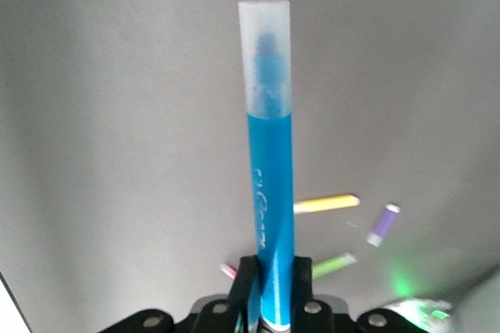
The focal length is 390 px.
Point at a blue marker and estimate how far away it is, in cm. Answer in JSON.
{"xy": [264, 19], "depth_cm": 11.1}
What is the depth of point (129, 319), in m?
0.111
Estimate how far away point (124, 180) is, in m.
0.625
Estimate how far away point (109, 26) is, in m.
0.439
